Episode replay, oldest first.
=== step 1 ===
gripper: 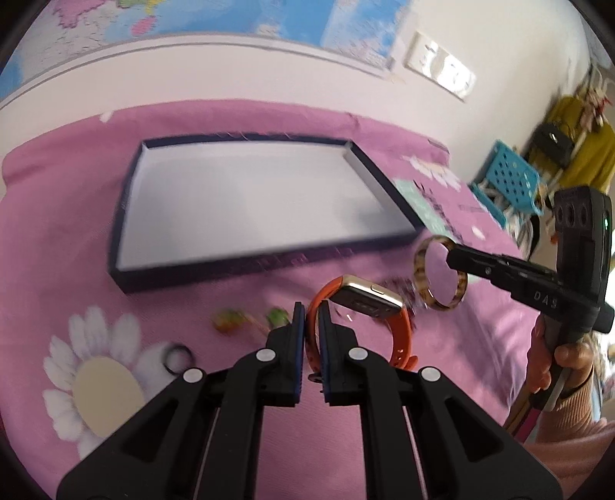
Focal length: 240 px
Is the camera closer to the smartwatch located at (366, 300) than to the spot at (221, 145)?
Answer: yes
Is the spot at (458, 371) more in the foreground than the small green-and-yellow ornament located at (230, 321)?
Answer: no
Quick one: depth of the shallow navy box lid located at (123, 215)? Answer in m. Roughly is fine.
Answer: 0.15 m
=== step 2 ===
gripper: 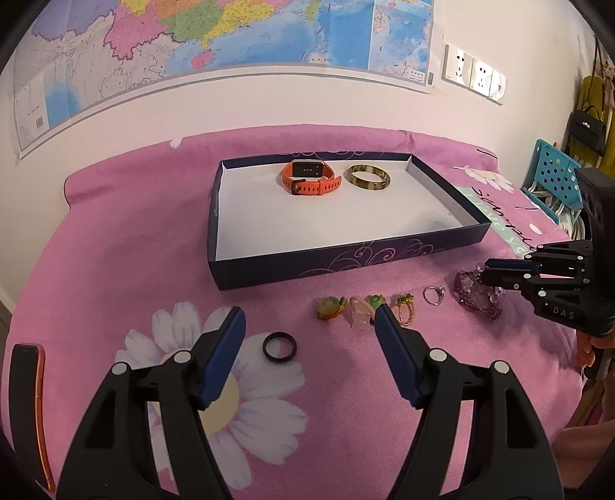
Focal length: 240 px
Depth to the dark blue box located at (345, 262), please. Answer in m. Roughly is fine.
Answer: 0.19 m
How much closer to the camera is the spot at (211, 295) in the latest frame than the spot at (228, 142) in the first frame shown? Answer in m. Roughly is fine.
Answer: 0.09 m
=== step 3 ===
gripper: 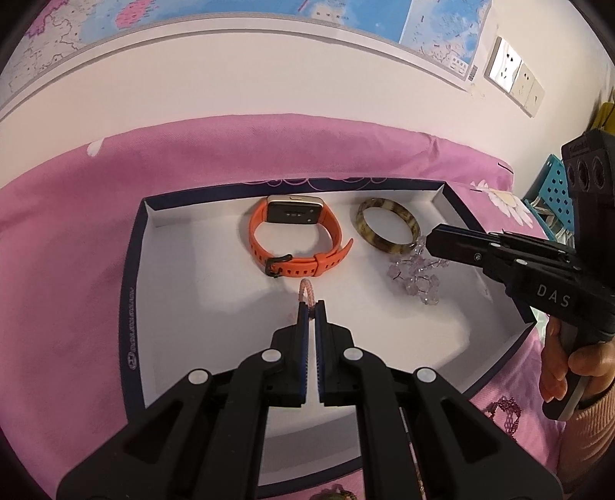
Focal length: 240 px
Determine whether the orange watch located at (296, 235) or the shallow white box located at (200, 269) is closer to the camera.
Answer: the shallow white box
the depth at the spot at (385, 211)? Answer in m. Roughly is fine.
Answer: 0.22 m
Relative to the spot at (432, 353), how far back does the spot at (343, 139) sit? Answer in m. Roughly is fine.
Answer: 0.11 m
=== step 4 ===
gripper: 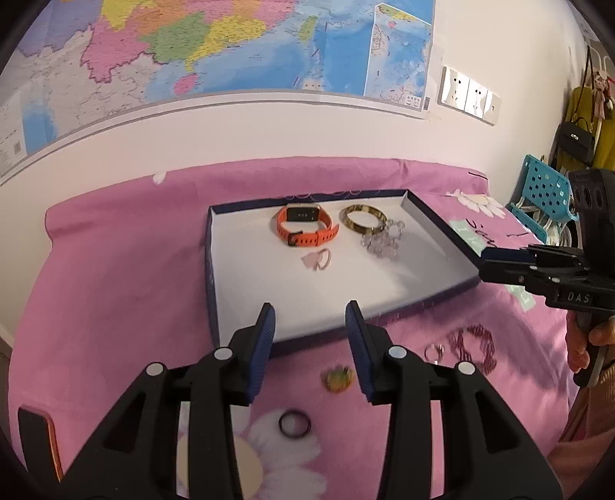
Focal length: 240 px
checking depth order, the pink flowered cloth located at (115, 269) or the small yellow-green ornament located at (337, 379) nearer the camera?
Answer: the small yellow-green ornament
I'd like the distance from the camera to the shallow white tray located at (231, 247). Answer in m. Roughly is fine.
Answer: 0.25 m
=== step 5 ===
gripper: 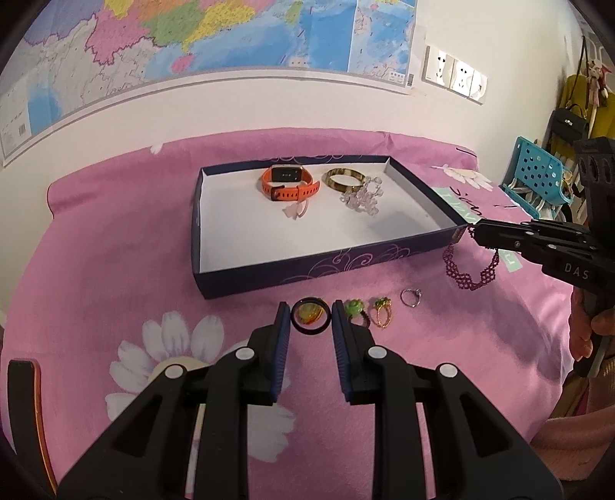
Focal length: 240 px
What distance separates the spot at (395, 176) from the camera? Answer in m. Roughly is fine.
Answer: 0.36 m
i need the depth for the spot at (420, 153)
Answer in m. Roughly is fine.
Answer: 0.47 m
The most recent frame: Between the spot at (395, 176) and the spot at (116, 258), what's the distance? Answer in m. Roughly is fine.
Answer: 0.40 m
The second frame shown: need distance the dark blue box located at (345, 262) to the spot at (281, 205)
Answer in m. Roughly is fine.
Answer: 0.11 m
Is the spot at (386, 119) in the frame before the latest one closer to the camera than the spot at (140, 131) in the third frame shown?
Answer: no
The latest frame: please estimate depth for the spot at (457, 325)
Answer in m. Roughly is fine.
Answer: 0.18 m
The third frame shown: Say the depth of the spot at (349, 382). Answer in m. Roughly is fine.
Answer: 0.07 m
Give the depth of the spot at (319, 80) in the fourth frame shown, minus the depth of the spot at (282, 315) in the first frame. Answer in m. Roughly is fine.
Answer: 0.13 m
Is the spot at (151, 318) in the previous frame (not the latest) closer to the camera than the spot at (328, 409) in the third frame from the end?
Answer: no
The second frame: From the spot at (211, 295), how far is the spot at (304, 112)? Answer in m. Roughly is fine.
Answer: 0.34 m
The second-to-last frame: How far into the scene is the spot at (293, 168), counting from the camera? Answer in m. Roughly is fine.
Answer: 0.36 m
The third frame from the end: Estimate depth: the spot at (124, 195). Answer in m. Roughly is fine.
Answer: 0.18 m
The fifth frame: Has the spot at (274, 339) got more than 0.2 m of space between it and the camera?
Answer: no
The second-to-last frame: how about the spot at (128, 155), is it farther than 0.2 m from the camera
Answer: yes
